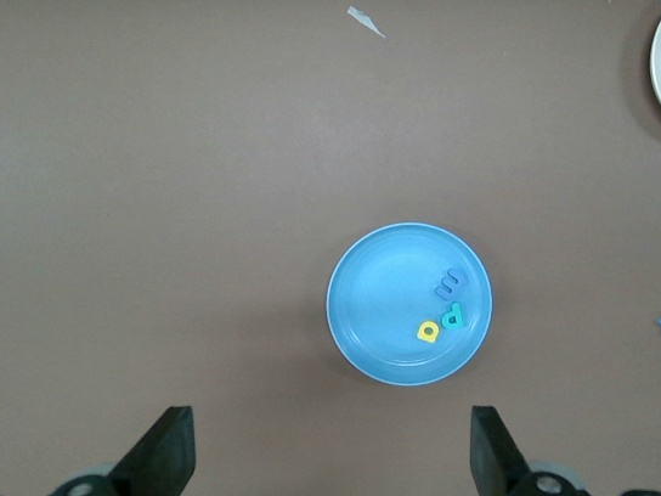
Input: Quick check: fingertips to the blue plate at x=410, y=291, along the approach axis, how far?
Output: ~0.411 m
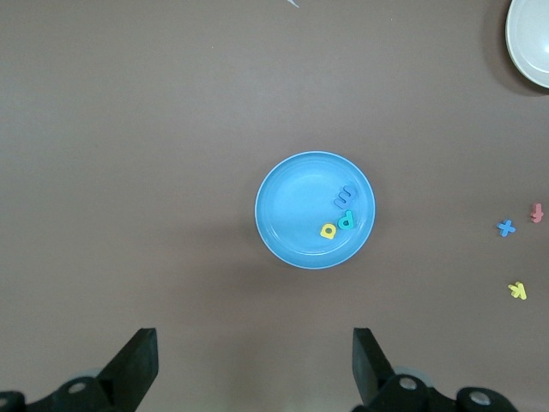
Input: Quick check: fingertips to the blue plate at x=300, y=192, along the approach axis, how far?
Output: ~0.400 m
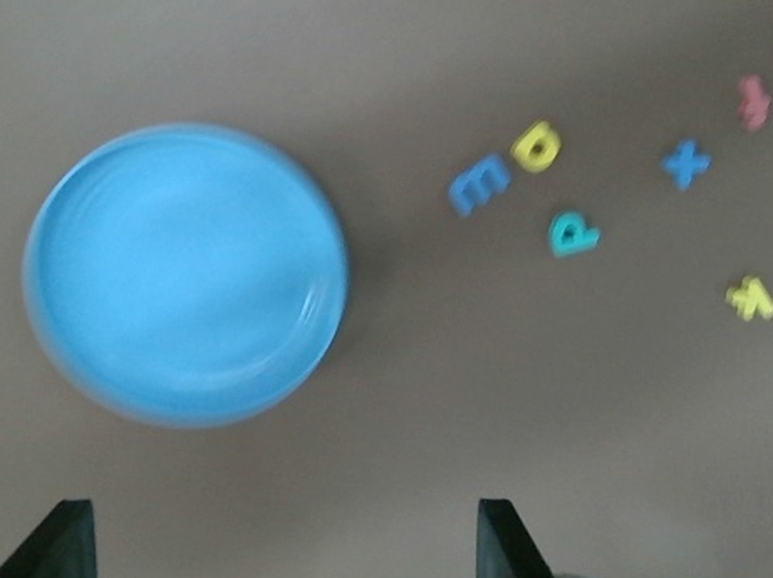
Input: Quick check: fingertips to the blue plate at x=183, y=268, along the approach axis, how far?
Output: ~0.266 m
